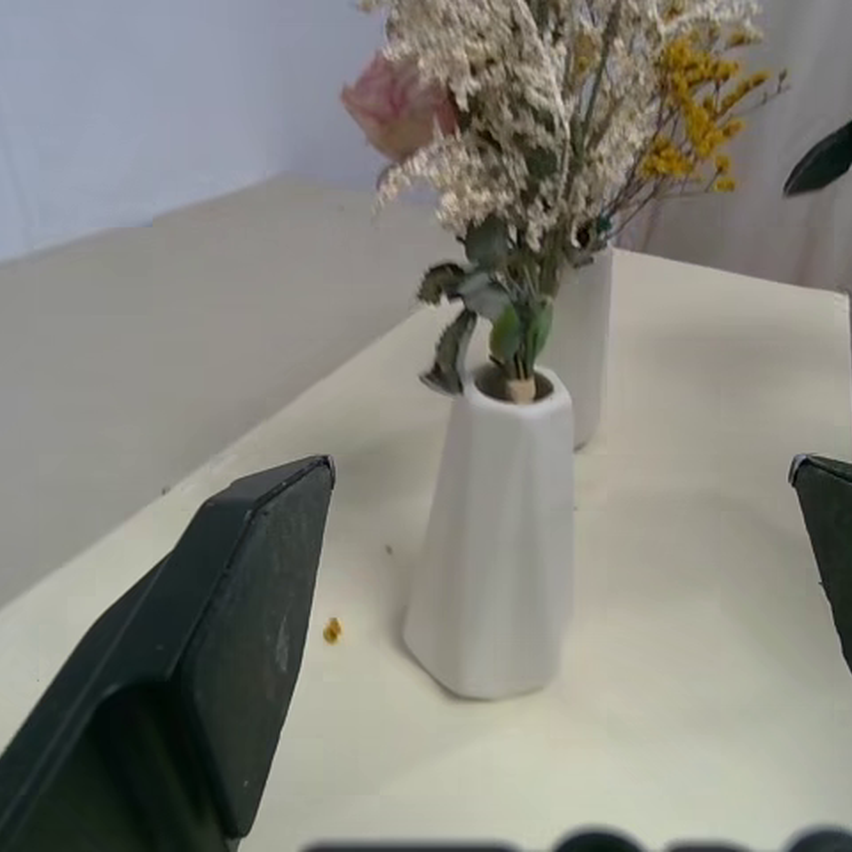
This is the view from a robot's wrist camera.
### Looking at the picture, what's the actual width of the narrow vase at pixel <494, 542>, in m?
It's about 0.063 meters across.

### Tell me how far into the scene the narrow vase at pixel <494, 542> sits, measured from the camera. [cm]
27.9 centimeters from the camera.

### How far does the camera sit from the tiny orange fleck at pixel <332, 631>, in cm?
Roughly 33.5 centimeters.

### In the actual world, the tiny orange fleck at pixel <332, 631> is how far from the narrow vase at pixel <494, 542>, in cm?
roughly 10.8 centimeters

